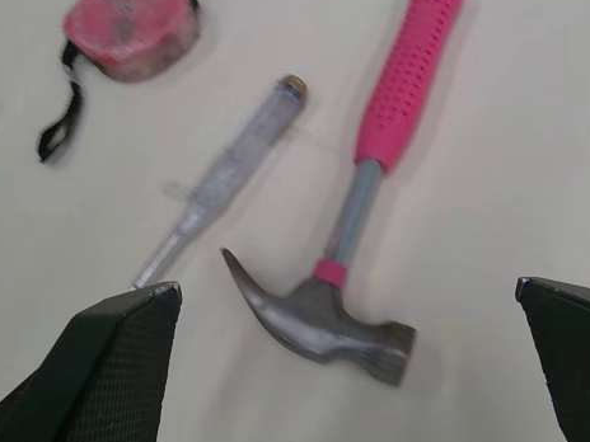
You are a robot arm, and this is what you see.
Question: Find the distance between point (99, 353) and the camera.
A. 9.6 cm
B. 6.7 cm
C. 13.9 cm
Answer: B

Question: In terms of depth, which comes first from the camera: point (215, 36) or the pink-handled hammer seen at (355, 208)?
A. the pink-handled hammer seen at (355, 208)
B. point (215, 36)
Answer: A

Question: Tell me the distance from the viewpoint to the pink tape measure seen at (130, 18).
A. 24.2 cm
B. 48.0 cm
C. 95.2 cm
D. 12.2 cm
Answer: A

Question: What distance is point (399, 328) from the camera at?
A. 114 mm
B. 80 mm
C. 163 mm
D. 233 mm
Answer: C

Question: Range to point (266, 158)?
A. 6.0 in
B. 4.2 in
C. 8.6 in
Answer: C

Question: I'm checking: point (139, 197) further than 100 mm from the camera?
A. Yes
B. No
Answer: A

